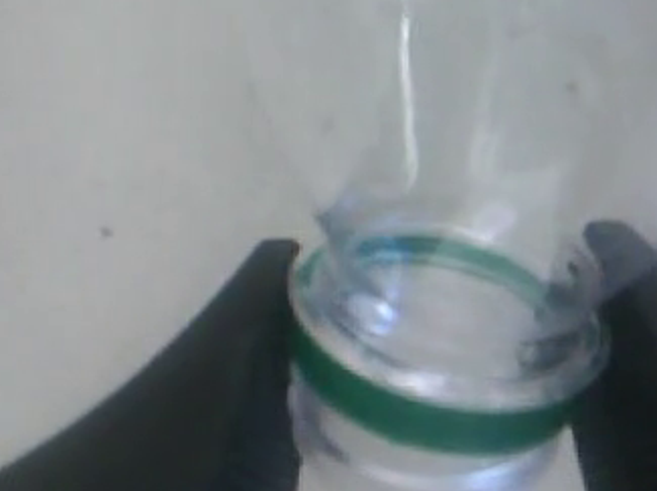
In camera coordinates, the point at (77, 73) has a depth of 15.3 cm.
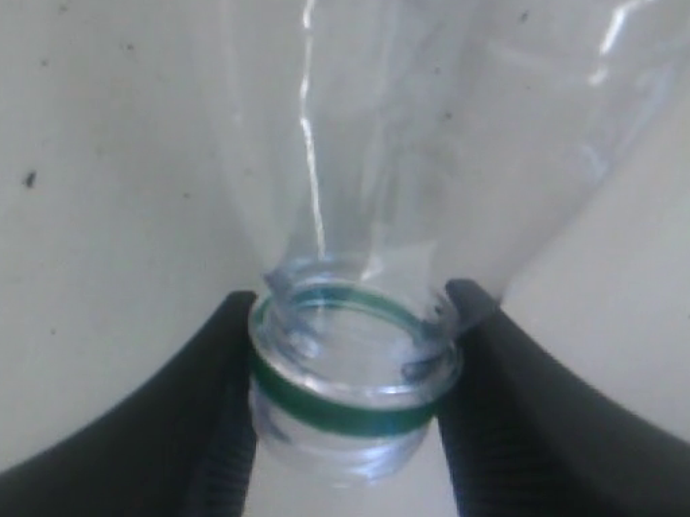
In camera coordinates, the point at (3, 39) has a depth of 11.1 cm.
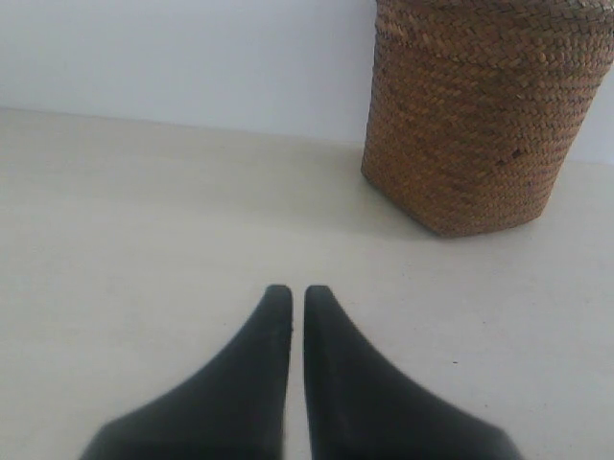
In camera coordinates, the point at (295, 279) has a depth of 41.4 cm.
